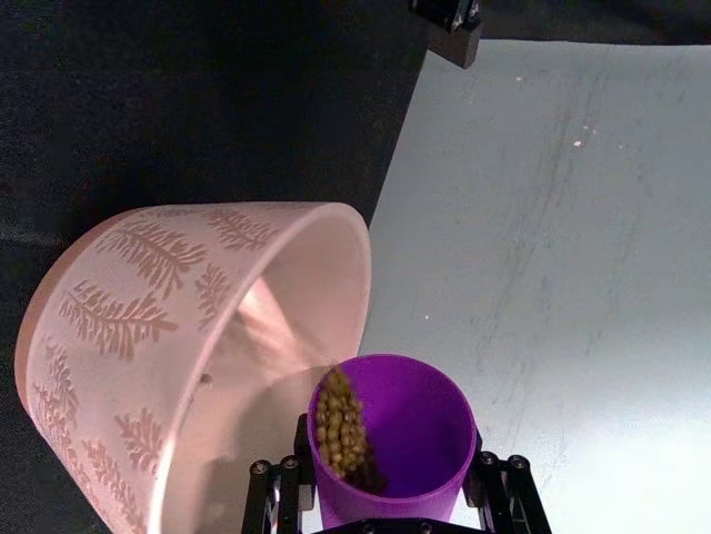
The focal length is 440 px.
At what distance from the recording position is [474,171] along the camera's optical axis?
2.317 feet

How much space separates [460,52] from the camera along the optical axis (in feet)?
0.556

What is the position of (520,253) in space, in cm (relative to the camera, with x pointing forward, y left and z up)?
(67.2, -25.5, 2.3)

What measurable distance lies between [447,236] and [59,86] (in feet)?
2.049

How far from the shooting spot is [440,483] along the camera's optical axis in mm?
157

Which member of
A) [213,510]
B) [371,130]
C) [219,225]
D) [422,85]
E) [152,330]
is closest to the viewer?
[152,330]

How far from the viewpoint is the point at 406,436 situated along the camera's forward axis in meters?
0.164

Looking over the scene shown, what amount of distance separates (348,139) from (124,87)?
0.652 feet

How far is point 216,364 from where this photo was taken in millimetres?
214

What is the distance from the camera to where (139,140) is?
15.7cm

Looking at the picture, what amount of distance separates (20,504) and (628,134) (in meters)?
0.782

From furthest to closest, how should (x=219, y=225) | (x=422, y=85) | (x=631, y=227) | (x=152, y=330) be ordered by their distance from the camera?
1. (x=422, y=85)
2. (x=631, y=227)
3. (x=219, y=225)
4. (x=152, y=330)

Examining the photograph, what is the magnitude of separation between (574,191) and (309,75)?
0.546 metres

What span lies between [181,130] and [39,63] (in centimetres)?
5.7

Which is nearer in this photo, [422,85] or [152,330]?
[152,330]

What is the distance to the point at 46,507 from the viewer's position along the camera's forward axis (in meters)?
0.172

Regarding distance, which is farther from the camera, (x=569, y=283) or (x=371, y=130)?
(x=569, y=283)

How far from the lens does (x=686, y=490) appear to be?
0.580 meters

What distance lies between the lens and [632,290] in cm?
62.5

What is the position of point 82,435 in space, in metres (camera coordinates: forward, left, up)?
(0.112, 0.070, -0.043)

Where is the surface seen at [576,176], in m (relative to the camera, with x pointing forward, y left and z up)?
(0.665, -0.338, 0.140)

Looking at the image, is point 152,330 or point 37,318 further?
point 37,318

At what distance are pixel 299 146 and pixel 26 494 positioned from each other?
0.209 metres
